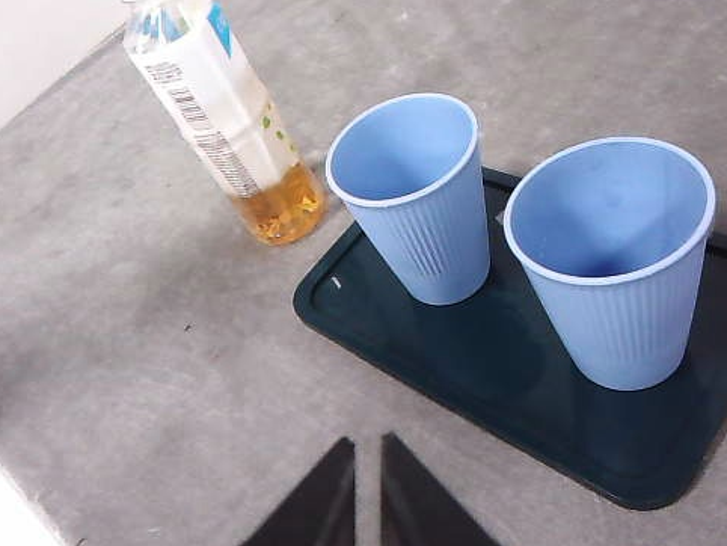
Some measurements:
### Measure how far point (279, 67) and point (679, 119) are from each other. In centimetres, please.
38.0 centimetres.

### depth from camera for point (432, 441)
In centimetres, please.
37.0 centimetres.

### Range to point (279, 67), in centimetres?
67.6 centimetres.

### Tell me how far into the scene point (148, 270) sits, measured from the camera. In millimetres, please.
554 millimetres.

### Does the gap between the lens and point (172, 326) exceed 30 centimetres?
Yes.

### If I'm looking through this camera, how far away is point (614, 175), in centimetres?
32.0 centimetres.

